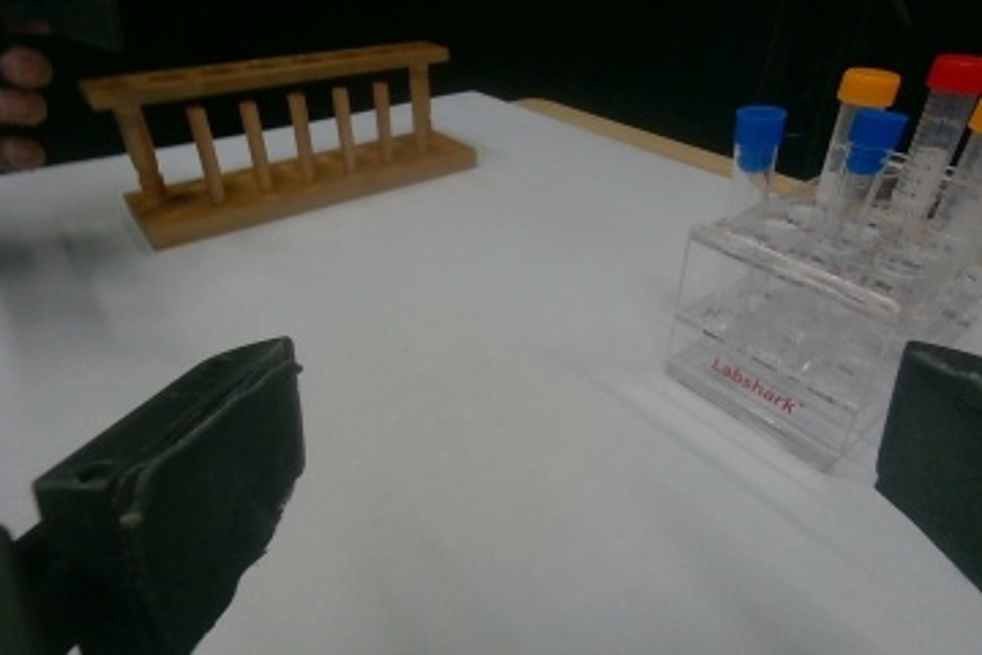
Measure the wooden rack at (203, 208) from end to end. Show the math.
Physical span ≈ 20.4 cm
Edge pixels: (131, 162), (425, 89)
Span in pixels = √((425 − 131)² + (162 − 89)²) = 303 px
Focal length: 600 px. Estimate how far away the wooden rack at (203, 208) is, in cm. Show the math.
Distance = focal length × physical span / span in pixels = 600 × 20.4 / 303 = 40.4 cm
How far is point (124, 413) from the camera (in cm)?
24.1
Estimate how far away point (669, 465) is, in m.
0.225
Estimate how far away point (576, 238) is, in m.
0.381
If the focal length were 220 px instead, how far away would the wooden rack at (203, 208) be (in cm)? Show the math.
Distance = focal length × physical span / span in pixels = 220 × 20.4 / 303 = 14.8 cm
